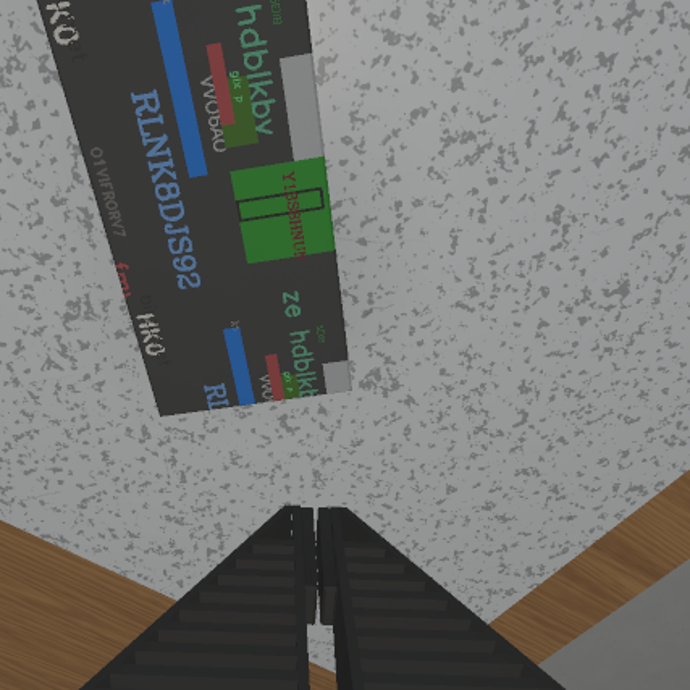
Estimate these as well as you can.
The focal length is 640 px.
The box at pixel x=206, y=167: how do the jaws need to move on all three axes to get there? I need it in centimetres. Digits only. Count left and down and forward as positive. [2.9, -5.2, 8.6]
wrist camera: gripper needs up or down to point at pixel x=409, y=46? up
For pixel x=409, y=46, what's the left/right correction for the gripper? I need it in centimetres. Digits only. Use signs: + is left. -3.1
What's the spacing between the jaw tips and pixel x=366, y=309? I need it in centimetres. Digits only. 12.2
